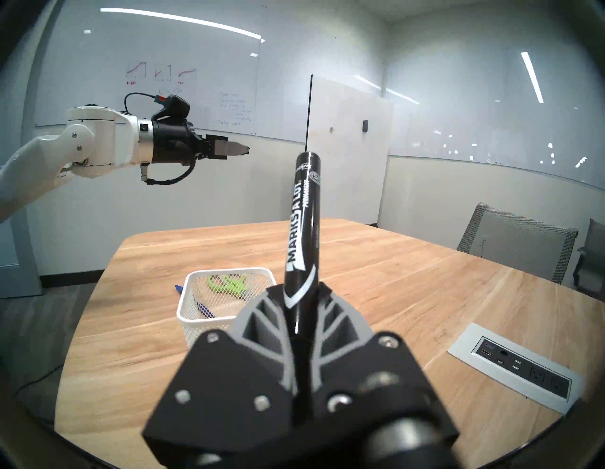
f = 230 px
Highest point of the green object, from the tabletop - 4.0 inches
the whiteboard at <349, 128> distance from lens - 91.5 inches
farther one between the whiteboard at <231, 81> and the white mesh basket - The whiteboard
